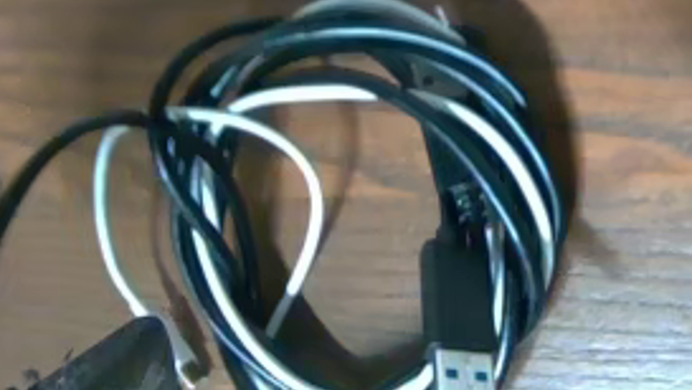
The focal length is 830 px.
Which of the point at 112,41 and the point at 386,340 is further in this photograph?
the point at 112,41

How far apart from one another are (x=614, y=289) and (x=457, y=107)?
0.06 m

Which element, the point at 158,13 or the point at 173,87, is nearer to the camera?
the point at 173,87

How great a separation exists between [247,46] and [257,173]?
0.05m

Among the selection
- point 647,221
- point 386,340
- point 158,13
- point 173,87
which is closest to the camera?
point 647,221

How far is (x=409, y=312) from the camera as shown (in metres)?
0.22

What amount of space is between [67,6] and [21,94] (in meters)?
0.04

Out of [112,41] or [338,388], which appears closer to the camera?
[338,388]

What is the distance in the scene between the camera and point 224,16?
0.26 m

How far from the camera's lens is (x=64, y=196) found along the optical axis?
0.30m

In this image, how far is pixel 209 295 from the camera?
0.777 ft

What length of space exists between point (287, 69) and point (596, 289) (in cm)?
10.2

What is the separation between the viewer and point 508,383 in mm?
207

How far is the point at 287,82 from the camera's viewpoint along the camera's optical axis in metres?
0.22

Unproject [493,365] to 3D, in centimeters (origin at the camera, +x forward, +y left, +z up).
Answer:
(16.9, -3.0, -3.5)

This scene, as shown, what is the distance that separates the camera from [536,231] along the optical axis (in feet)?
0.62

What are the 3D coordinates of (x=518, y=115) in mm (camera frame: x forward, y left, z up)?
(189, -41, 19)

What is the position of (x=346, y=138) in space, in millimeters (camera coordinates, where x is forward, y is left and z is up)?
(234, -1, 16)

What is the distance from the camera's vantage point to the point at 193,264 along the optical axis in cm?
23.9

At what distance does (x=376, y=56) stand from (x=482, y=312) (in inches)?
2.71

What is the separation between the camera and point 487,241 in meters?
0.19

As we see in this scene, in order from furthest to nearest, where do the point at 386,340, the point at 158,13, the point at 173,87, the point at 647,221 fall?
the point at 158,13 → the point at 173,87 → the point at 386,340 → the point at 647,221

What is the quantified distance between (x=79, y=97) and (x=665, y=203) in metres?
0.21
